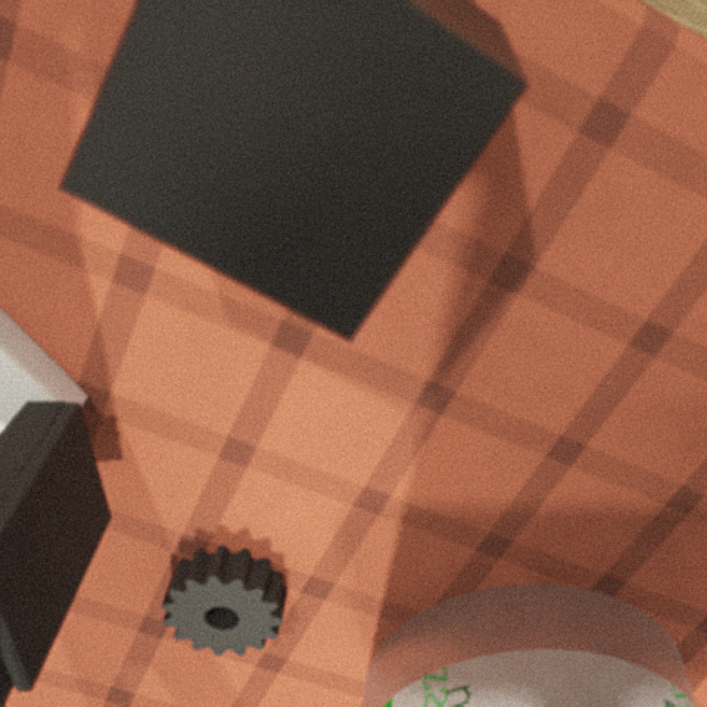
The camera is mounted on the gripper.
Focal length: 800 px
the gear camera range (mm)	143
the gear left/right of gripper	left
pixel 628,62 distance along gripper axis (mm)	8
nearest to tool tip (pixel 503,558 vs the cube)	pixel 503,558
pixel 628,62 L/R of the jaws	right
